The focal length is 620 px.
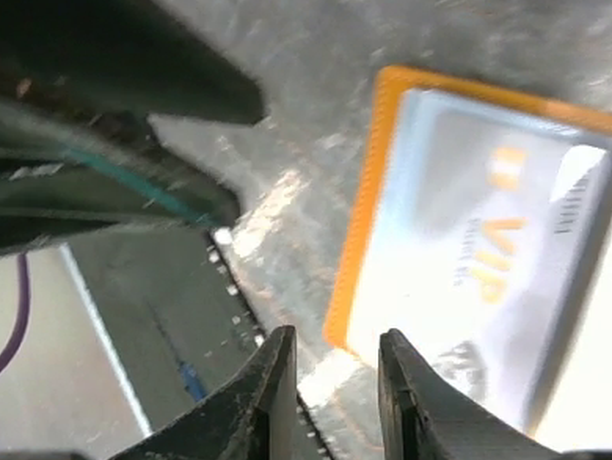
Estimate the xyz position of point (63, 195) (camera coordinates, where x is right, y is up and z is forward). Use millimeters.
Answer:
(-57, 8, 150)

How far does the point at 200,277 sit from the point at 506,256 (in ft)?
0.55

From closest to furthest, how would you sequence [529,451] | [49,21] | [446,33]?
[529,451] → [49,21] → [446,33]

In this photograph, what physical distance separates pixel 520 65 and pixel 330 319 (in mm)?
116

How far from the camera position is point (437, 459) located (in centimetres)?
7.1

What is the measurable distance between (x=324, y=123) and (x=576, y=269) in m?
0.11

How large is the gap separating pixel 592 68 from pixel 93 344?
0.32 meters

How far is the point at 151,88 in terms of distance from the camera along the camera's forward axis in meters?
0.17

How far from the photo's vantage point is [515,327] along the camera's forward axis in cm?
17.5

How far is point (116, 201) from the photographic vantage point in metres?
0.15

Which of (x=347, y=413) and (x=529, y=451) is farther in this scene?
(x=347, y=413)

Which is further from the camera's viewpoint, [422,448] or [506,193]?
[506,193]

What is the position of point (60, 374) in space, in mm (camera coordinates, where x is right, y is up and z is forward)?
(-167, -99, 422)

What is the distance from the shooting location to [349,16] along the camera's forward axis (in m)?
0.22

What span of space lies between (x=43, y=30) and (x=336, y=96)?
106 mm

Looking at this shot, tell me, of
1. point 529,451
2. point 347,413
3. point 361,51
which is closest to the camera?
point 529,451

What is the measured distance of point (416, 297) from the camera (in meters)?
0.20

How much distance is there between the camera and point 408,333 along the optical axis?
203mm

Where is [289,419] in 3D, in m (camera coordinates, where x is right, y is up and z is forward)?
(-0.003, -0.040, 0.127)

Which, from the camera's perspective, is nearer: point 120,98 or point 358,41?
point 120,98

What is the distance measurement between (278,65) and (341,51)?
3.4 cm

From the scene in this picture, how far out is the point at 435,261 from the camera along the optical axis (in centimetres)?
19.3

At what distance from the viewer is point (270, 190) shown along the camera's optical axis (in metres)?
0.26
